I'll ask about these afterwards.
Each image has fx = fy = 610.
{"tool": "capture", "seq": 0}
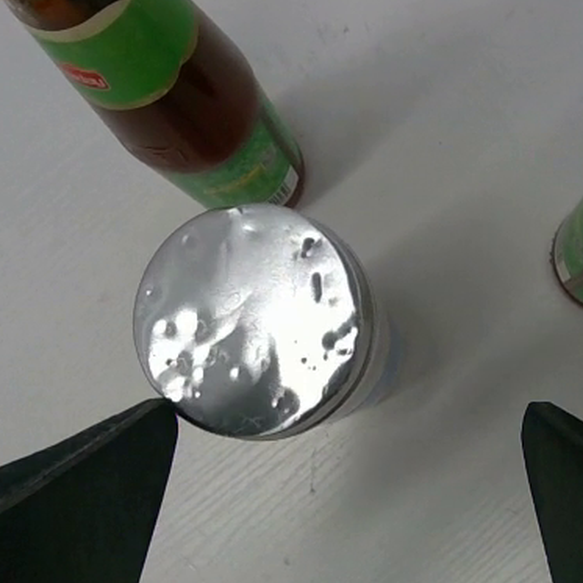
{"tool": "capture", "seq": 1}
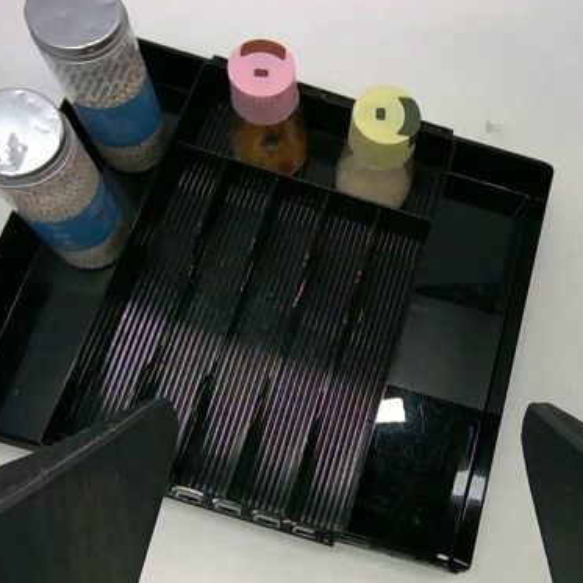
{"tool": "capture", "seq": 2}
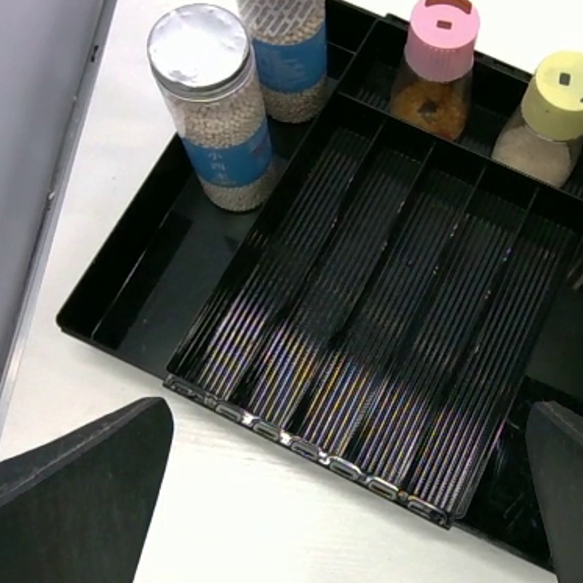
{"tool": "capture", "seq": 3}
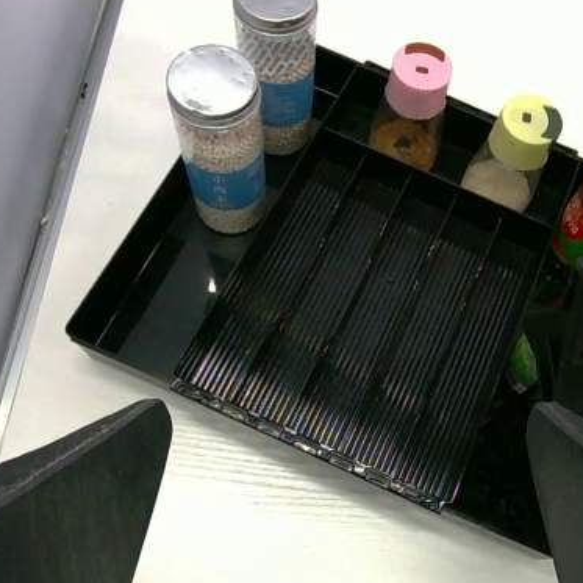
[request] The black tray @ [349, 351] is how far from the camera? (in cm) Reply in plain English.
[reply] Somewhere near 47.5 centimetres.
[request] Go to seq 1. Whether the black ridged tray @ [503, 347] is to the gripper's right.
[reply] yes
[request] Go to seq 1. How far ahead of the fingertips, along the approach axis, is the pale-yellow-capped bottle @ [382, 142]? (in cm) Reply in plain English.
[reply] About 28.2 centimetres along the axis.
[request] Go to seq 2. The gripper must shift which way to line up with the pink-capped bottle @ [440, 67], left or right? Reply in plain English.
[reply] Easy: right.
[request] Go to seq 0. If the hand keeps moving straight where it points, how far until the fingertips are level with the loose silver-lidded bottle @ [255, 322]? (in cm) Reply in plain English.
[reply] It's 1.3 centimetres.
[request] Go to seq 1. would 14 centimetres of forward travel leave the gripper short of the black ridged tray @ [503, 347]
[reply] yes
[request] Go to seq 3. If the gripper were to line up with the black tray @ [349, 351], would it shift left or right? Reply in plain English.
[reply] Left!
